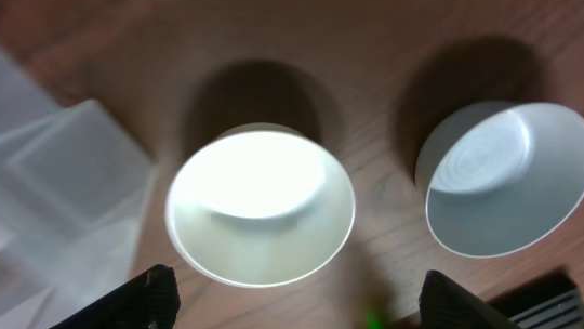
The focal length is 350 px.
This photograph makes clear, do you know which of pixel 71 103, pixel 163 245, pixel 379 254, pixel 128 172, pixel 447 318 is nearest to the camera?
pixel 447 318

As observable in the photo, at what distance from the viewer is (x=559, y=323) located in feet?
1.164

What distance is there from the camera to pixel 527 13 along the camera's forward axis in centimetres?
22.9

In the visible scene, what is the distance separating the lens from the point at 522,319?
34.9cm

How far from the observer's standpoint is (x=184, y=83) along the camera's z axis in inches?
8.93

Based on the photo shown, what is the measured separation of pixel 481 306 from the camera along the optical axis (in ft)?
0.233

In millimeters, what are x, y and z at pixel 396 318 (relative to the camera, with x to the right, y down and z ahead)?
(105, 155, 349)

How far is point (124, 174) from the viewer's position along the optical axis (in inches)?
9.82

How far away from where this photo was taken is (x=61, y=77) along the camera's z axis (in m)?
0.217

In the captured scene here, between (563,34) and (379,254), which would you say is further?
(379,254)

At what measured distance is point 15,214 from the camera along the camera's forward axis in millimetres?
253

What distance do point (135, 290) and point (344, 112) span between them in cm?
19.3

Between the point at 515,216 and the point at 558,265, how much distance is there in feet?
0.413

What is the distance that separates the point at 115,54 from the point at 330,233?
0.181 meters

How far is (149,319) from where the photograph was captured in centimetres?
8.2

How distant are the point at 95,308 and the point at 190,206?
0.562 feet

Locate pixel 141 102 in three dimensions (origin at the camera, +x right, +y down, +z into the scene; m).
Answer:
(-0.098, -0.040, 0.229)

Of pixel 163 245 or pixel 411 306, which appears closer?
pixel 163 245

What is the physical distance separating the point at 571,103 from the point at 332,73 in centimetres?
18.7

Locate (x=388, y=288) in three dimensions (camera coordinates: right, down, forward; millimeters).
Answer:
(91, 117, 329)

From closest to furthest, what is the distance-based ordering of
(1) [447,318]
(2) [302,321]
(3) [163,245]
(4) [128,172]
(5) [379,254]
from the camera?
(1) [447,318]
(4) [128,172]
(3) [163,245]
(5) [379,254]
(2) [302,321]

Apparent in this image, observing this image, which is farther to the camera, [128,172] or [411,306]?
[411,306]

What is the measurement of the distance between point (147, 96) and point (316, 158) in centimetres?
12.1
